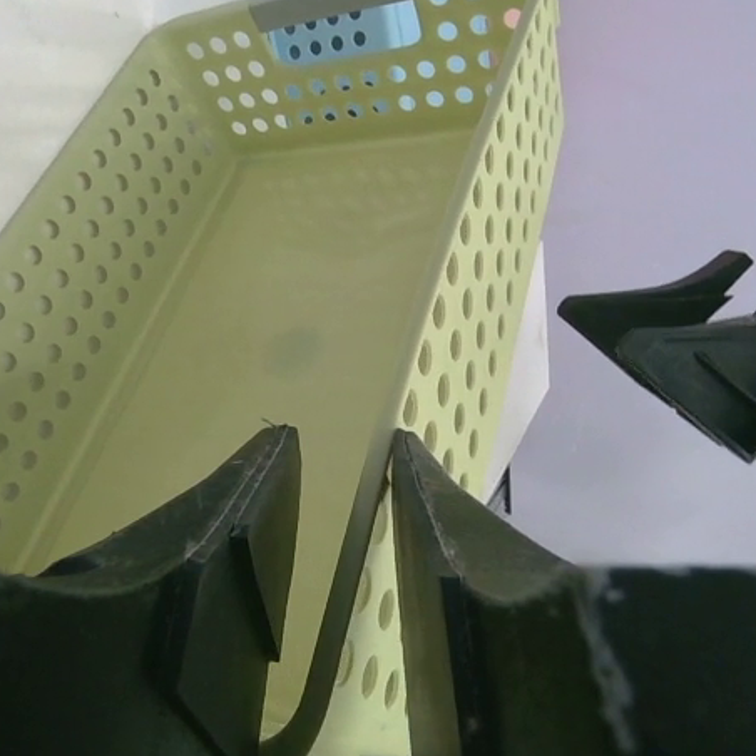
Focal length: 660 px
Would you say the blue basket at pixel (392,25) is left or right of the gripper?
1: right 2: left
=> 1
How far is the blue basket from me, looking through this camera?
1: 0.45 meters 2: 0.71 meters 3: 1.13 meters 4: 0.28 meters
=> 4
